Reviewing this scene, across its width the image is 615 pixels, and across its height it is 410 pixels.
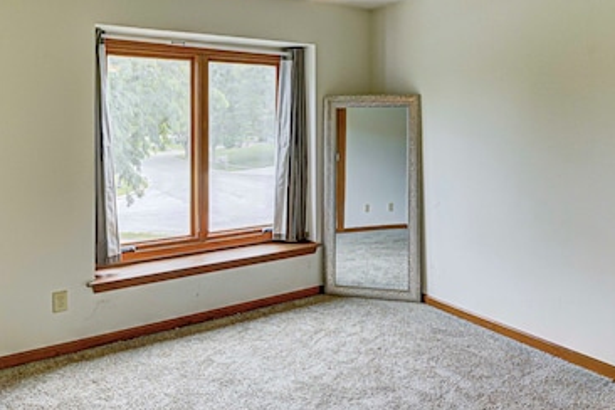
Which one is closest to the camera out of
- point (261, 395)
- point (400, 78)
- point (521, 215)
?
point (261, 395)

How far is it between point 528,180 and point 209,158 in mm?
2357

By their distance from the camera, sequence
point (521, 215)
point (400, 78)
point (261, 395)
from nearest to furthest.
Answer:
point (261, 395) → point (521, 215) → point (400, 78)

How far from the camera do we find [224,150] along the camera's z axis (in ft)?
14.6

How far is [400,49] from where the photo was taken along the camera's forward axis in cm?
439

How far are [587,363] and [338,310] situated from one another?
1727 mm

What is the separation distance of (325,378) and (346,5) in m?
2.95

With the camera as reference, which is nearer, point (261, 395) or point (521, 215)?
point (261, 395)

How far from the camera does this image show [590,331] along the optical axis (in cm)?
319

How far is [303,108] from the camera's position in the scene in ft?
14.9

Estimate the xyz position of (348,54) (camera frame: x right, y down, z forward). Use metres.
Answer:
(0.35, -1.28, 4.58)

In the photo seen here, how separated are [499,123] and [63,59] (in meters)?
2.81

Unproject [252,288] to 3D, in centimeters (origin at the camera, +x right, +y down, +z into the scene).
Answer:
(-41, 62, 429)

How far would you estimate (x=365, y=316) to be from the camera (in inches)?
161

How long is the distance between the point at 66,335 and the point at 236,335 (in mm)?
1041

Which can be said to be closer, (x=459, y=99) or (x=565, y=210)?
(x=565, y=210)

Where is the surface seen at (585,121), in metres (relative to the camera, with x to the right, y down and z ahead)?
(1.60, -0.48, 3.08)

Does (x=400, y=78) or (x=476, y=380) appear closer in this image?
(x=476, y=380)

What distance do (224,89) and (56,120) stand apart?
1347 millimetres

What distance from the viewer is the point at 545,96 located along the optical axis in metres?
3.29

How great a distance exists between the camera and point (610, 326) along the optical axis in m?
3.08

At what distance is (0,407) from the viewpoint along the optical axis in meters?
2.93

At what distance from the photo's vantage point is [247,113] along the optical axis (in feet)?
14.8
